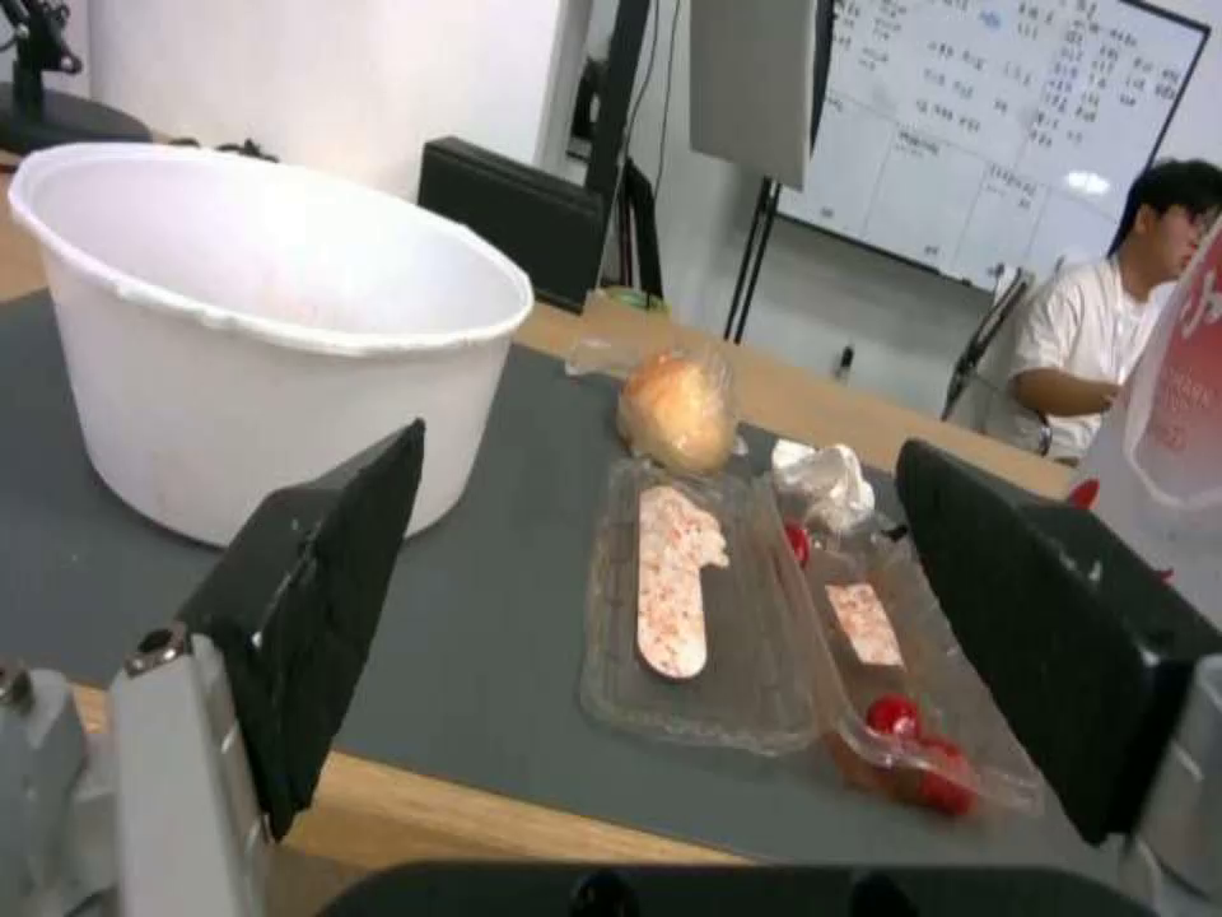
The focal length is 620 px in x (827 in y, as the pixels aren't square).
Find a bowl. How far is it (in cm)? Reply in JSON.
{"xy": [255, 333], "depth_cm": 22.0}
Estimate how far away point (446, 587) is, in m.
0.30
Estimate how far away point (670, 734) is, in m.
0.27
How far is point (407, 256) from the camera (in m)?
0.42
